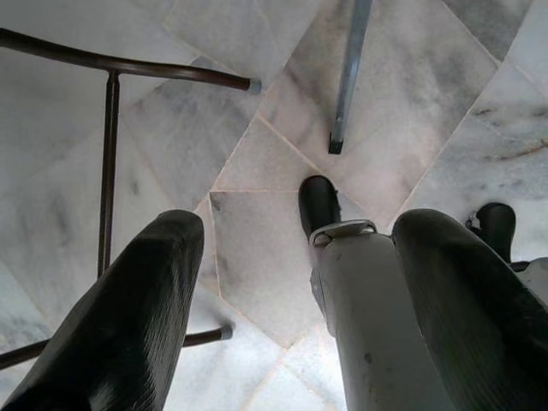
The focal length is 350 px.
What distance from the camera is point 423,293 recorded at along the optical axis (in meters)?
0.09

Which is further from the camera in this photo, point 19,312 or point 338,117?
point 19,312

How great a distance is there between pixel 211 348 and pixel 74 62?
536mm

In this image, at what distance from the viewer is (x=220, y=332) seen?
0.64 m

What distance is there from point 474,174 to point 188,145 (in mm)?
512

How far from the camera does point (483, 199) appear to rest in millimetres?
621

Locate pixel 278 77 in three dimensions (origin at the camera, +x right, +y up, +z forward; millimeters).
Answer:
(0, 225, 613)

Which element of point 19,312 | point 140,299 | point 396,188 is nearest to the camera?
point 140,299

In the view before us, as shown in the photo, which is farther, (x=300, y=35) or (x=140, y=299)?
(x=300, y=35)

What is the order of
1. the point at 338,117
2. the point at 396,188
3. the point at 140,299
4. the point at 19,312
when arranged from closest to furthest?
the point at 140,299 → the point at 338,117 → the point at 396,188 → the point at 19,312

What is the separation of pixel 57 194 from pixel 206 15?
0.43 meters

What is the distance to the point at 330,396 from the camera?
678 mm

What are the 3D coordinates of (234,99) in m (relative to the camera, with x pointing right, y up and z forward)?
(-0.079, 0.188, 0.622)

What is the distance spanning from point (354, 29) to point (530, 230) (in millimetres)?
493

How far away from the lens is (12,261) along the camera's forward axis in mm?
696

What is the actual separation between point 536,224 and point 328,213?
0.37m

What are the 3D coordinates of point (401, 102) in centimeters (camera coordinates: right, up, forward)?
(21.3, 18.0, 60.8)

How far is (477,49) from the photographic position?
0.59 m

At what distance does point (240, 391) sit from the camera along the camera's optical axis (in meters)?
0.69

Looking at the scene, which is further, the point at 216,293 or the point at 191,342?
the point at 216,293

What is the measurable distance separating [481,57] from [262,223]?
0.47 meters

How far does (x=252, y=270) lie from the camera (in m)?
0.66

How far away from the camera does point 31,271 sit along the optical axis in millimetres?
696
